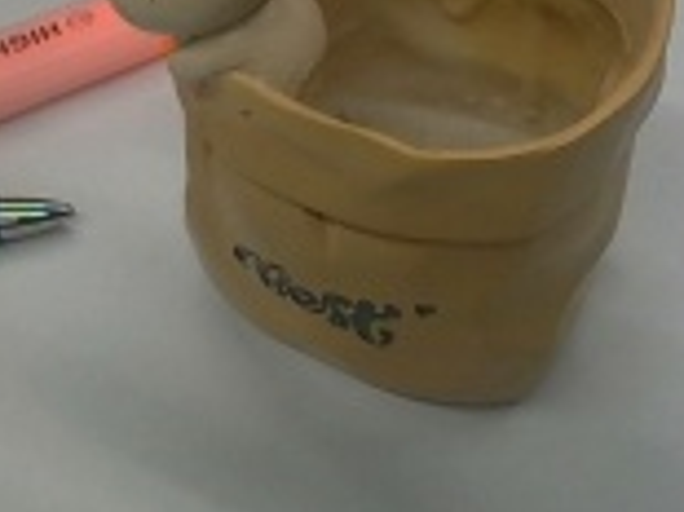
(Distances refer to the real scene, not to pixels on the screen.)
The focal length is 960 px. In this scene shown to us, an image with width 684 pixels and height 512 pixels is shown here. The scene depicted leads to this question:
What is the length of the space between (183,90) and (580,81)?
0.258ft

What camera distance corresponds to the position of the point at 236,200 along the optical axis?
0.515ft

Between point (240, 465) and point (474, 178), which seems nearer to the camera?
point (474, 178)

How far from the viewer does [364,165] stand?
132 mm

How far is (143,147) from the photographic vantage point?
232 mm

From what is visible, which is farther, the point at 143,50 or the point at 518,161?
the point at 143,50

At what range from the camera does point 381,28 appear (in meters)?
0.195

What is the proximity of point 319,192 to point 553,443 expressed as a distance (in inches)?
2.87

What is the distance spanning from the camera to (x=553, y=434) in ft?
0.596

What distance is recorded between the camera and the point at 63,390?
19.5cm

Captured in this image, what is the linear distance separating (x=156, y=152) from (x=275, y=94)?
10.4cm

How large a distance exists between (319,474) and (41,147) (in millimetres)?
111

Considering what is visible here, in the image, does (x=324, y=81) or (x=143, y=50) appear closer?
(x=324, y=81)

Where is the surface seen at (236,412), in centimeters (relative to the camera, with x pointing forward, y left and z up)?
(19.0, 2.1, -3.0)

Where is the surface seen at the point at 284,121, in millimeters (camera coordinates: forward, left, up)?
(133, 8, 19)

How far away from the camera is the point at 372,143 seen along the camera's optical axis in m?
0.128

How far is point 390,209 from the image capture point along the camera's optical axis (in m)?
0.136

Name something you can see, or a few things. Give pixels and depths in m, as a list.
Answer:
- tan bear pot (439, 187): 0.130 m
